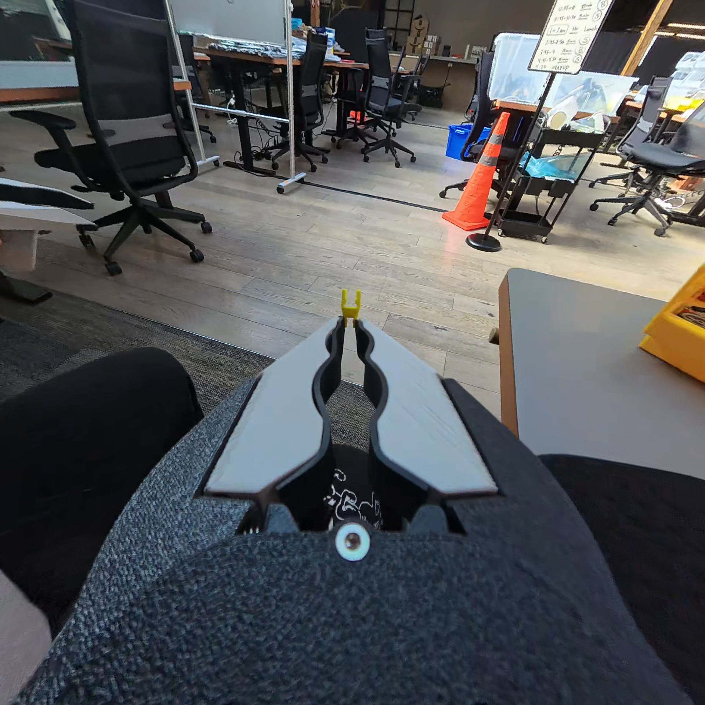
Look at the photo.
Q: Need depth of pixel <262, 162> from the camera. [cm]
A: Maybe 322.1 centimeters.
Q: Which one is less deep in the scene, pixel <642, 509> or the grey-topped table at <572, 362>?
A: The nearer one is pixel <642, 509>.
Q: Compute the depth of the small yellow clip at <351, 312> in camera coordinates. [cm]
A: It's about 14.4 centimeters away.
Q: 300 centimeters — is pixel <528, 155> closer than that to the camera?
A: Yes.
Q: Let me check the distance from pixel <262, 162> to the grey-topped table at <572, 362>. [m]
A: approx 3.773 meters
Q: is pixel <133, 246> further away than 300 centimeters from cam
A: No.
